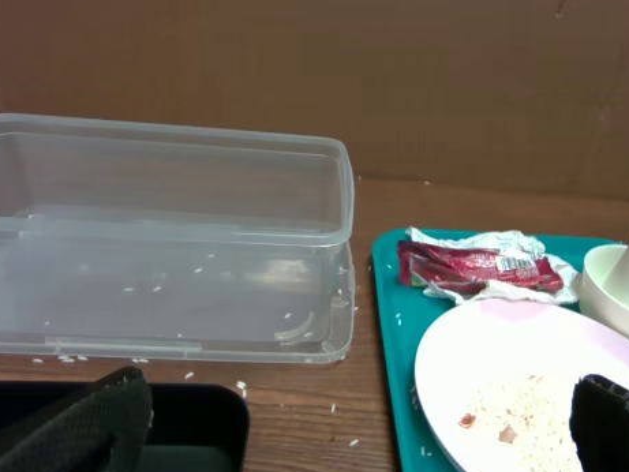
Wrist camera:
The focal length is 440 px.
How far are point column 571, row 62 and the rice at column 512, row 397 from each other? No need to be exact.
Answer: 44 centimetres
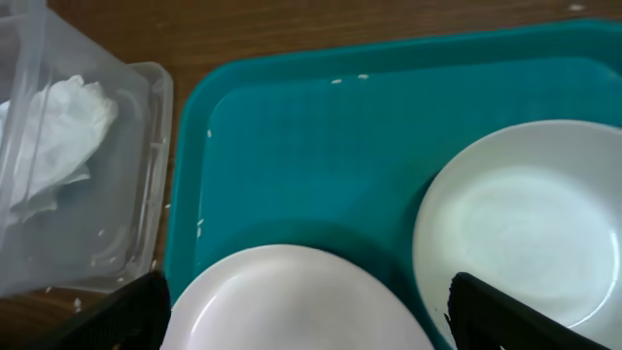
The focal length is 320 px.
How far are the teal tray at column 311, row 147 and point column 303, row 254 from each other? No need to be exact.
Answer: 7 centimetres
